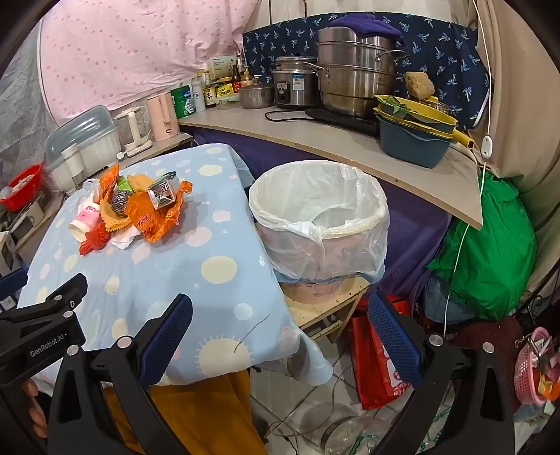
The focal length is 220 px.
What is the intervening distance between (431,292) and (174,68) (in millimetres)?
1652

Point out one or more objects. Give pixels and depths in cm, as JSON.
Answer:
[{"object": "tabletop", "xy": [147, 280], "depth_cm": 28.3}, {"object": "bin", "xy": [320, 214], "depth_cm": 53.6}]

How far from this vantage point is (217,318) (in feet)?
0.814

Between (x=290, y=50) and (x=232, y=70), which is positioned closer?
(x=290, y=50)

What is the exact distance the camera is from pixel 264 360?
0.755ft

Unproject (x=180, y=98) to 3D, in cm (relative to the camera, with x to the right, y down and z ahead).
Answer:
(-54.7, -74.3, 91.1)

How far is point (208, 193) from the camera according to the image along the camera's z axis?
1.459 ft

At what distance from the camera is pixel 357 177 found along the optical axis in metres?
0.435

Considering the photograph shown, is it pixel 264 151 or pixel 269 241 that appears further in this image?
pixel 264 151

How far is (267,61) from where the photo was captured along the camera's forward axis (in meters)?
1.044

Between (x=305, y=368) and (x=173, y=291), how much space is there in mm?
236

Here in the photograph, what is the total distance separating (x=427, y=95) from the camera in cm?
47.1

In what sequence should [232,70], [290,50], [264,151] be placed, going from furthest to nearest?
[232,70] > [290,50] > [264,151]

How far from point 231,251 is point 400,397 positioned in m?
0.911

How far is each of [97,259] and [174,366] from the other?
0.282 m

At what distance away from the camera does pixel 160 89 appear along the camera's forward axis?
891 mm

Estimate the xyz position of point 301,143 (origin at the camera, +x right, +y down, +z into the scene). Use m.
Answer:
(0.054, -0.243, 0.536)

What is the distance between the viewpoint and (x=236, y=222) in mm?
380
